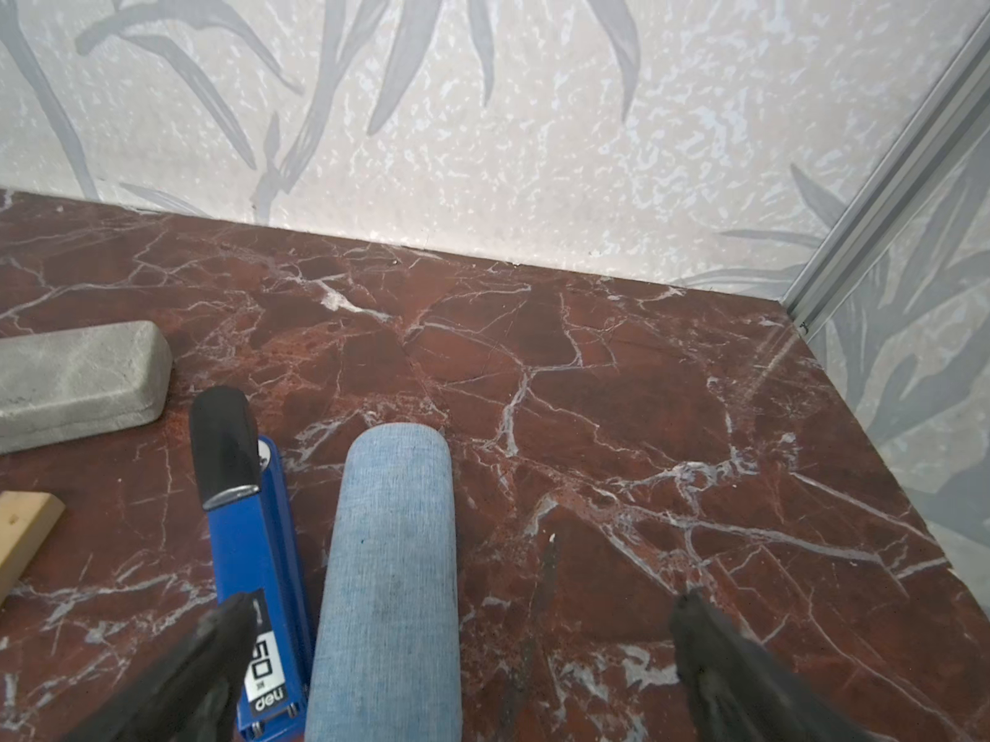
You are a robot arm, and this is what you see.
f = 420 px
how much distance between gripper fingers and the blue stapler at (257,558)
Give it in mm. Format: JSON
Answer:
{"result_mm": 124}
